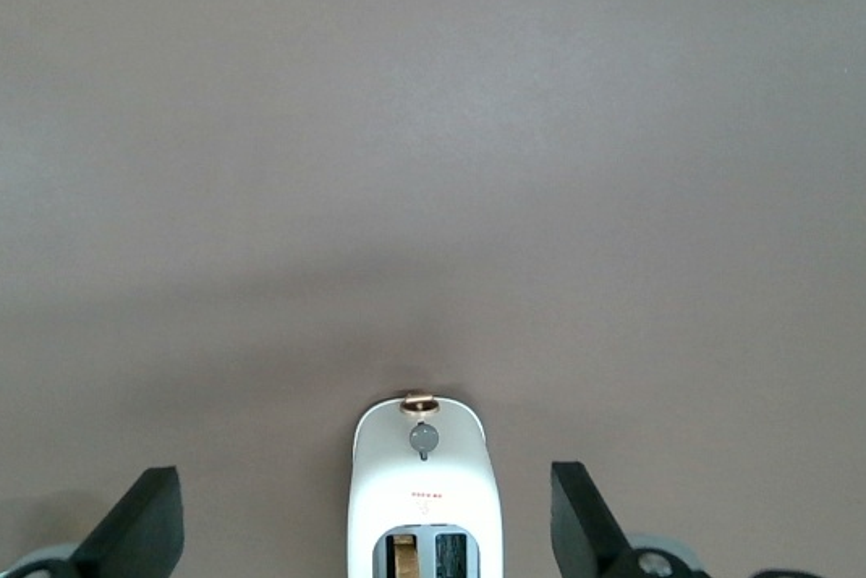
Operator: How far do I shift left or right to line up with the toaster @ (365, 505)?
Robot: Left: 24 millimetres.
Operator: Forward distance along the gripper's axis, fingertips to the toaster @ (365, 505)?
Robot: 361 millimetres.
Operator: If I want the jaws centered on the toaster @ (365, 505) vertically in the wrist view, how far up or down do I go?
Robot: Down: 210 millimetres.
